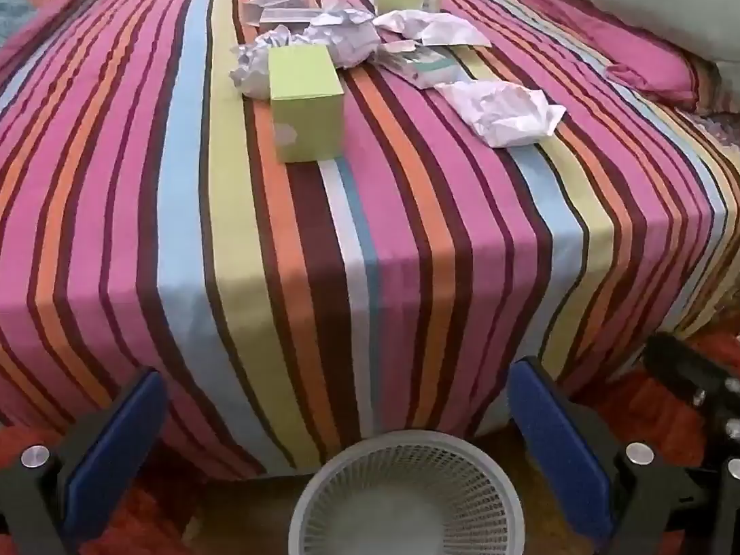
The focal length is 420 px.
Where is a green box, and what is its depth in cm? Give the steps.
Position in the image: (304, 85)
Endpoints: (271, 105), (343, 100)
Size in the image = sqrt((343 - 271)**2 + (105 - 100)**2) = 72 px
Physical size ~ 4.7 cm
Depth = focal length * physical size / size in the image = 420 * 4.7 / 72 = 27.4 cm
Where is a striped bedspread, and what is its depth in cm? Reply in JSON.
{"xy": [116, 217], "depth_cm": 26.5}
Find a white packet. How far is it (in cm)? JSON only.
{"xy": [505, 113], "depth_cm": 29.8}
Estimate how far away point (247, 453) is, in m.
0.383
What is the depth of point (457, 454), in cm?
41.8
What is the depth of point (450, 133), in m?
0.325
